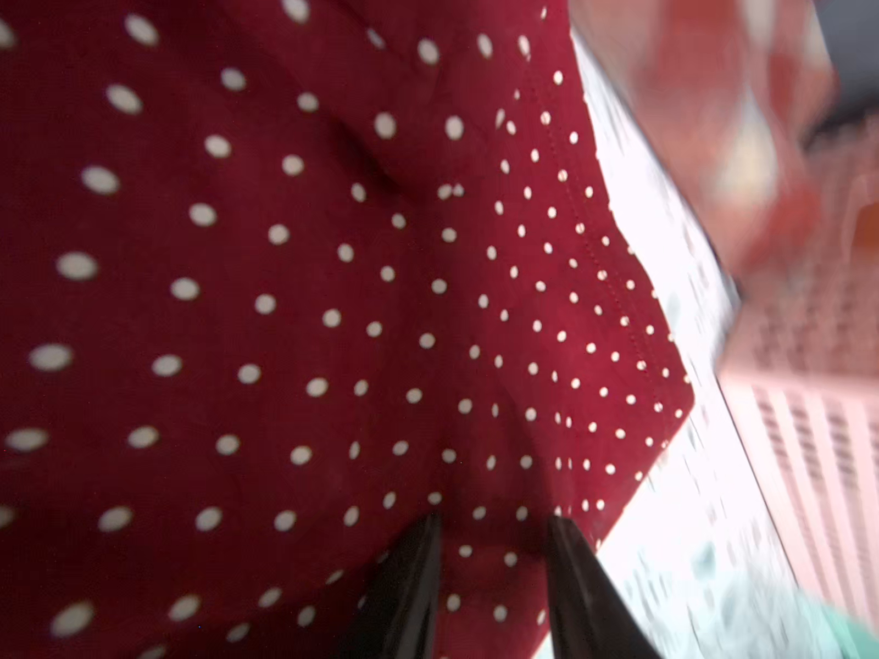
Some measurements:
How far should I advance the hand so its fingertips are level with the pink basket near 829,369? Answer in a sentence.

Projected onto the approach axis, the distance from the fingertips to the pink basket near 829,369 comes to 9.2 centimetres.

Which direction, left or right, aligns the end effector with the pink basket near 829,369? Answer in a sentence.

From the hand's current position, the pink basket near 829,369 is to the right.

